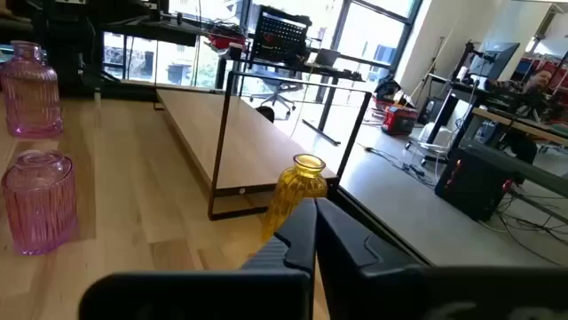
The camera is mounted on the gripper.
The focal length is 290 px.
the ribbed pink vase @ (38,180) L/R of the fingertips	left
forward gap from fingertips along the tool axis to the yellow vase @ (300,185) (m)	0.180
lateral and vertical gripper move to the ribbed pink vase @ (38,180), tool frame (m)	left: 0.219; down: 0.044
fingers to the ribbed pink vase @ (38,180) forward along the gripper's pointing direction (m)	0.119
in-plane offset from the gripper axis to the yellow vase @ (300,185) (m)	right: 0.001; down: 0.076
